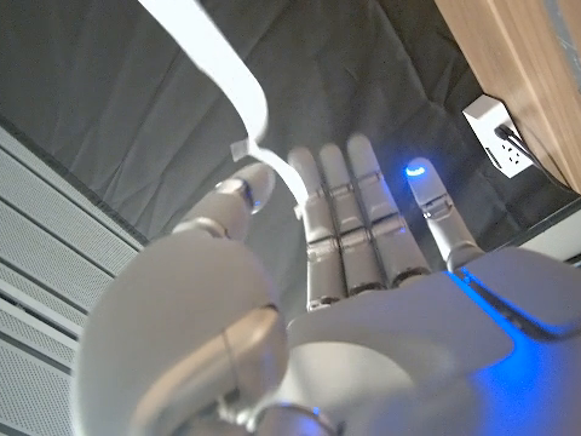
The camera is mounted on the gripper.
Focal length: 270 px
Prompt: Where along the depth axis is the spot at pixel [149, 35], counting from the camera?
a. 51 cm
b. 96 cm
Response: a

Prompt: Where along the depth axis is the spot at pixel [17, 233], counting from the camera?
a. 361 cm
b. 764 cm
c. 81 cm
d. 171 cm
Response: c

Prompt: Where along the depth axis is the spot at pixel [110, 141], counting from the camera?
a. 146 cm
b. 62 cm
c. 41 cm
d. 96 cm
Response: b

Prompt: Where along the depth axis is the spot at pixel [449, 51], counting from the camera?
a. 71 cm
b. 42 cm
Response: b

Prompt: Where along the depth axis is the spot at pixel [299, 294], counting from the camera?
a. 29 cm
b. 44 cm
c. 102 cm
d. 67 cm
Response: d

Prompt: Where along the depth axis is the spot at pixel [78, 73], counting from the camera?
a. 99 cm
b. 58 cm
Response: b

